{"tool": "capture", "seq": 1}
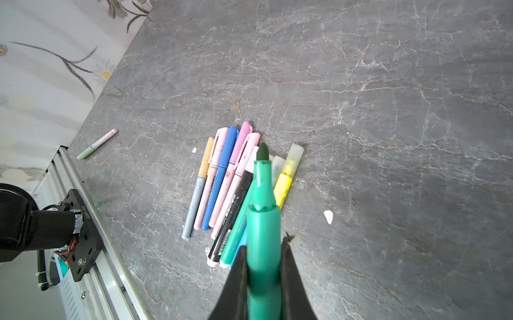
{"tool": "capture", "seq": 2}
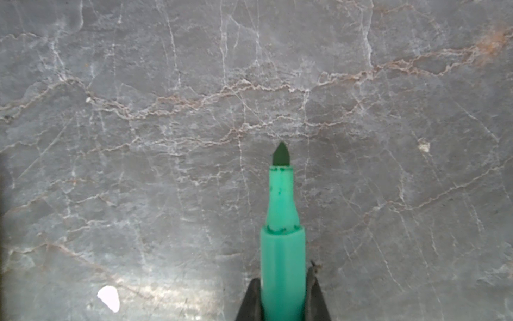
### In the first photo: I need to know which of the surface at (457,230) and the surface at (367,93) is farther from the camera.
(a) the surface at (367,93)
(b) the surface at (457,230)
a

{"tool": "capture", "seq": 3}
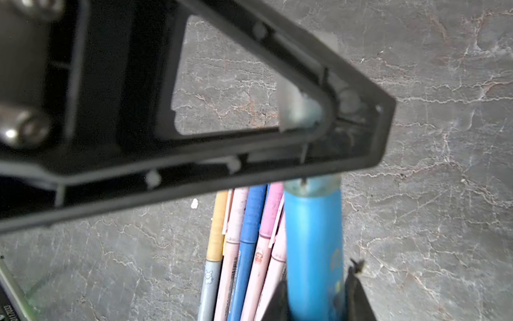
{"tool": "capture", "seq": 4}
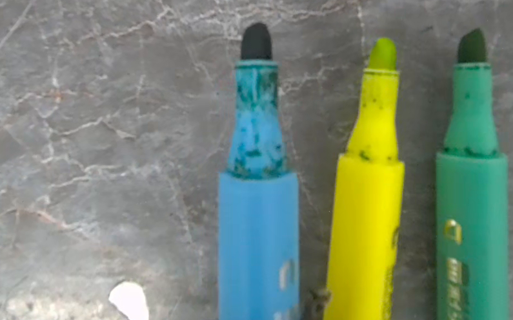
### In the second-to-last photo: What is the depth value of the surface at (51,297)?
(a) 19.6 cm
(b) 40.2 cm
b

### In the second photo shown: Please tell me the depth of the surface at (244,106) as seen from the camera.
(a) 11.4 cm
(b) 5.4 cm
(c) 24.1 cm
a

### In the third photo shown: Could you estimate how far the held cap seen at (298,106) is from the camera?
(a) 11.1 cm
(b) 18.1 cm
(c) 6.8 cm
c

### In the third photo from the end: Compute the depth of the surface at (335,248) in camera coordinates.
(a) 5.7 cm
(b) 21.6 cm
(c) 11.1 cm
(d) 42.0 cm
c

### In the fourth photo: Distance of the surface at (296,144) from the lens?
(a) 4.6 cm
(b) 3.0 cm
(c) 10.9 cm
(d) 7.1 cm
c

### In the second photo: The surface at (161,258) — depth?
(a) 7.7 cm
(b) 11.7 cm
b

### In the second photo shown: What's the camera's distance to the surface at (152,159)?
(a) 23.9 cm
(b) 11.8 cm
b

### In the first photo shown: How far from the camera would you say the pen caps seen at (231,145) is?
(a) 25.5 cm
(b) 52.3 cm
a

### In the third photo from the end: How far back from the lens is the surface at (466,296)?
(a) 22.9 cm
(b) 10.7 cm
b

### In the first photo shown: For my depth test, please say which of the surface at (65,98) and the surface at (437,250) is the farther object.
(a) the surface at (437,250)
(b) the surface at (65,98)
b

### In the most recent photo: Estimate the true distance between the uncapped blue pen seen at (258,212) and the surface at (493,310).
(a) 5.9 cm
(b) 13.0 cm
a

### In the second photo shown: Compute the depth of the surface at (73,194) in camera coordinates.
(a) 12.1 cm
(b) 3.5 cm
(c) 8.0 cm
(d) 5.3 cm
a

